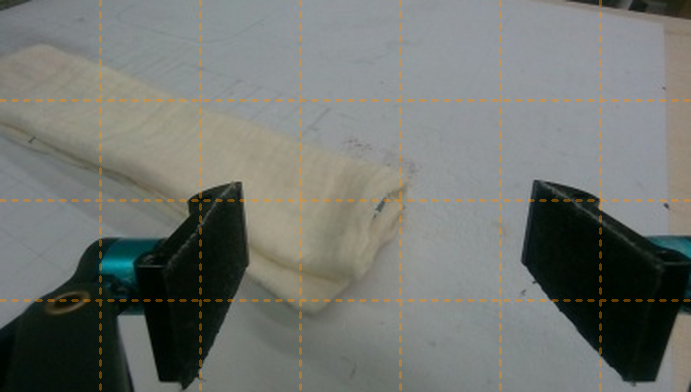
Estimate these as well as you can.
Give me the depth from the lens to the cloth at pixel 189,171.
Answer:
7.7 inches
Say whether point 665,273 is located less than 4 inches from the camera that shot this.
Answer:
yep
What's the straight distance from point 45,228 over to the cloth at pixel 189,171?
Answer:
3.0 inches
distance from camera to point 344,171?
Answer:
7.4 inches
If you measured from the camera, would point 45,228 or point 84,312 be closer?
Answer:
point 84,312
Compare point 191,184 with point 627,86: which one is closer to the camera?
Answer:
point 191,184
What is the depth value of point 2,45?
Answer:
13.2 inches
